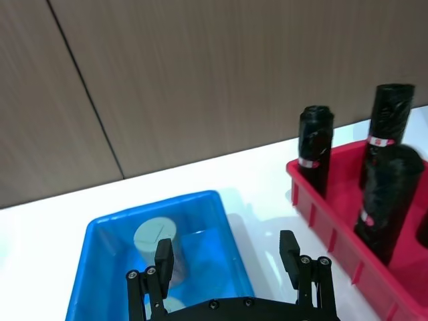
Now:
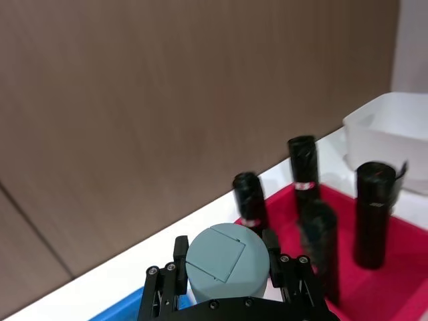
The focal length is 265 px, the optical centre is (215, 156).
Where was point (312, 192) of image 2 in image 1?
[389, 152]
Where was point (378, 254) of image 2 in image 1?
out of view
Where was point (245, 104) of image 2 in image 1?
[333, 44]
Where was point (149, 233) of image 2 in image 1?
[199, 157]
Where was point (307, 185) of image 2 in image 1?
[385, 142]
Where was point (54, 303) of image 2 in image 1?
[106, 193]
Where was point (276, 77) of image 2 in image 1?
[381, 17]
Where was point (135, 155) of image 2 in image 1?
[203, 73]
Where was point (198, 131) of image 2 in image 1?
[273, 63]
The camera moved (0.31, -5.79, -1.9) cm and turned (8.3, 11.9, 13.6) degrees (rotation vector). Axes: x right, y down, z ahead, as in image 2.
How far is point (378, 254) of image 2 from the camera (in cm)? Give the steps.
Same point in image 1: out of view, so can't triangulate
Depth by eye ≈ 36.0 cm
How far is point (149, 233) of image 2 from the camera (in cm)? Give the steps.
Same point in image 1: (199, 157)
Lens distortion: small
With the camera's turn undone = (199, 157) rotated by (-8.3, -11.9, -13.6) degrees = (148, 207)
Shift in y = 207 - 233 = -26 px
Pixels from centre = 207 - 156 = 51 px
Depth = (focal length × move down - pixels from centre × move ahead) / shift = (265 × (-5.79) - 51 × (-1.9)) / (-26) = (-1534.35 - (-96.9)) / (-26) = -1437.45 / (-26) = 55.3 cm
